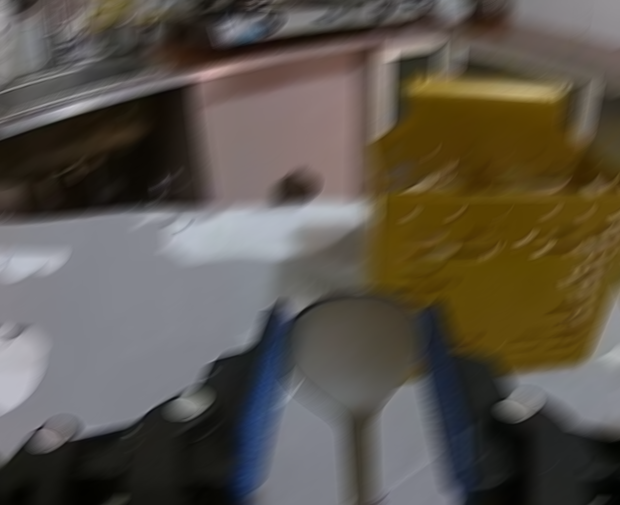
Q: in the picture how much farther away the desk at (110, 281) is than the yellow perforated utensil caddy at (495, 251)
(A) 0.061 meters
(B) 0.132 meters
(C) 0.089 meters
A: (B)
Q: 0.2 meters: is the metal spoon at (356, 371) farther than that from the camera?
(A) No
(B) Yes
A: (A)
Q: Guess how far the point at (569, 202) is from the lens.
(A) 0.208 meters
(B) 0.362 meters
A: (A)
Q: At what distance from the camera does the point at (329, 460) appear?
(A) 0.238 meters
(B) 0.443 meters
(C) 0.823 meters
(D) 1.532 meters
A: (A)
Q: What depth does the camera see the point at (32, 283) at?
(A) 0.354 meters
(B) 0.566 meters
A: (A)
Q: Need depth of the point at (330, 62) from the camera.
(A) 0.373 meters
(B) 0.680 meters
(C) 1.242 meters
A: (C)
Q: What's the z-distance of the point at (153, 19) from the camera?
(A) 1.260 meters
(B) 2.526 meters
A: (A)
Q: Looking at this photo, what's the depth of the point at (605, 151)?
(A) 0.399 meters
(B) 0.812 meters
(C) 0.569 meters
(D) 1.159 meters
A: (D)
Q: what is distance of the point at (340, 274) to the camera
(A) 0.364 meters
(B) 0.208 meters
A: (A)
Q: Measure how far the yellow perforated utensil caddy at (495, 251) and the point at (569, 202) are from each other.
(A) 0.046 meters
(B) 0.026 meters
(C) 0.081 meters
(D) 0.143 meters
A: (A)
